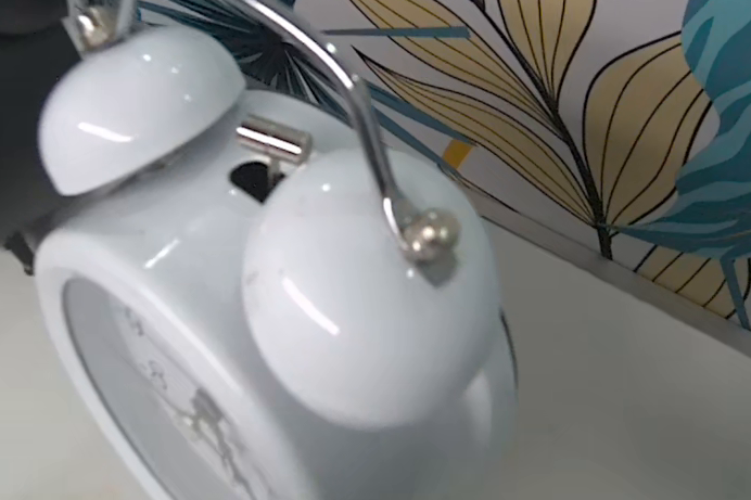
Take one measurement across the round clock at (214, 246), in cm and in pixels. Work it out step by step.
Actual size ≈ 8.5 cm
Edge pixels: (59, 84), (446, 490)
Size in the image = √((446 − 59)² + (490 − 84)²) = 561 px
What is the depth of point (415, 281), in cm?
9.2
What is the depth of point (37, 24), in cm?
17.1
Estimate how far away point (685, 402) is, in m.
0.177
